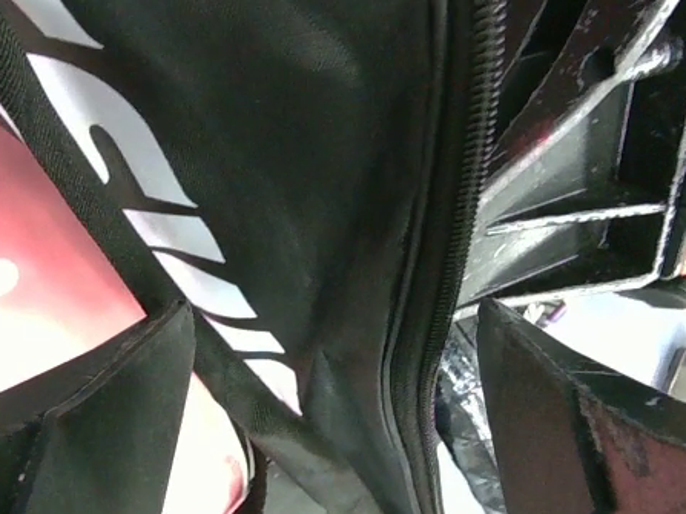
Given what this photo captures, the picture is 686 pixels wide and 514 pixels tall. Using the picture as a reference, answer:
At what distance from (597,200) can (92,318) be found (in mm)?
173

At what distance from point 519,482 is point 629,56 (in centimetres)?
9.5

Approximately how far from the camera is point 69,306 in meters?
0.208

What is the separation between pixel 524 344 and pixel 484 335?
26 millimetres

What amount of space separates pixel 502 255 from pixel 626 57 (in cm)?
5.8

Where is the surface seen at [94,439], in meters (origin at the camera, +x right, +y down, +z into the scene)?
(-0.037, 0.027, 0.090)

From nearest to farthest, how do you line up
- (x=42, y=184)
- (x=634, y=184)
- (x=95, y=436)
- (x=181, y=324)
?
(x=95, y=436), (x=181, y=324), (x=634, y=184), (x=42, y=184)

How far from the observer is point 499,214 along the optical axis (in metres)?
0.156

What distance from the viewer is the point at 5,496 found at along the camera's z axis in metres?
0.066

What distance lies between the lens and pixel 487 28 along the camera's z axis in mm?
96

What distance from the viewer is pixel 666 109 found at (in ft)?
0.479

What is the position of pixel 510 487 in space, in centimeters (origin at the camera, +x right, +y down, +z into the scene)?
(3.3, 4.6, 12.0)

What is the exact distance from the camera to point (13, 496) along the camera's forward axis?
67 mm

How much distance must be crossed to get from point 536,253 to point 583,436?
0.093 m

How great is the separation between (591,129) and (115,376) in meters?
0.126

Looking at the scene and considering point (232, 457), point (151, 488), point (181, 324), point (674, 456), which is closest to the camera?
point (674, 456)

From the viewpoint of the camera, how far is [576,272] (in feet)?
0.570

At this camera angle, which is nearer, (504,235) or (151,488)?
(151,488)

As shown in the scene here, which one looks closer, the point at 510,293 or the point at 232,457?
the point at 510,293

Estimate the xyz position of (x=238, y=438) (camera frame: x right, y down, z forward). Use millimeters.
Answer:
(-49, 86, 284)

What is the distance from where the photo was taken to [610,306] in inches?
24.70

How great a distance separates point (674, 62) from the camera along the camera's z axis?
139 mm

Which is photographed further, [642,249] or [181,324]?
[642,249]
